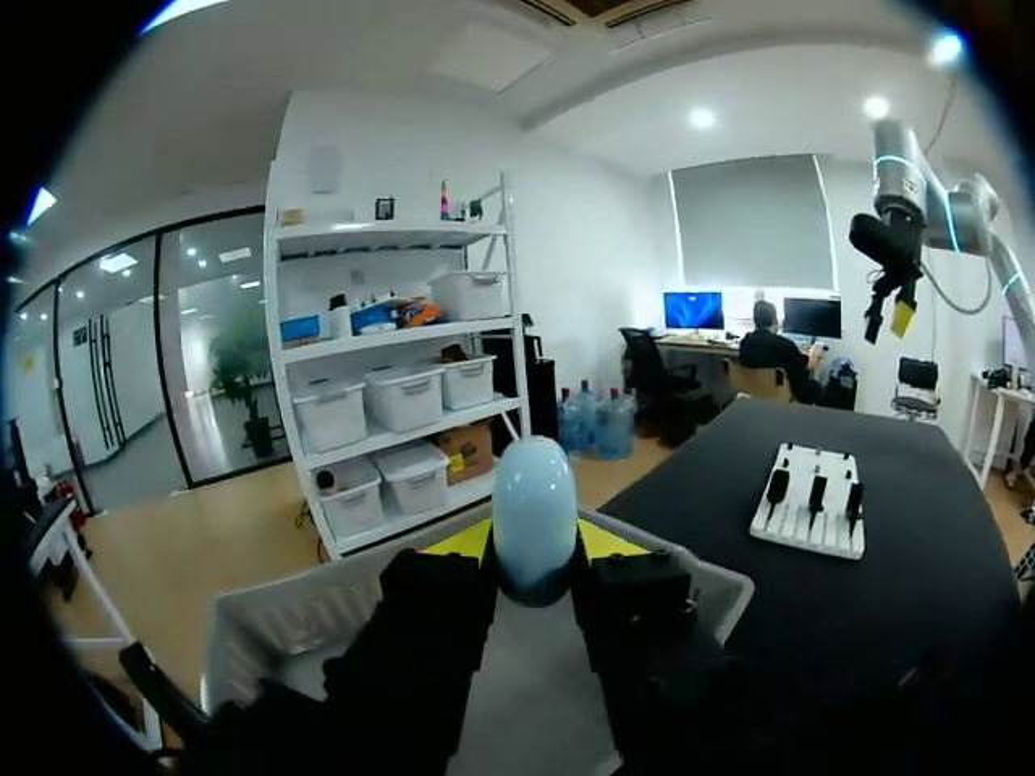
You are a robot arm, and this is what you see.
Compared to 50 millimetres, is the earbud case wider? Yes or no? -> No.
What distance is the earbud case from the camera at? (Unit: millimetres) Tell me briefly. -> The depth of the earbud case is 89 millimetres.
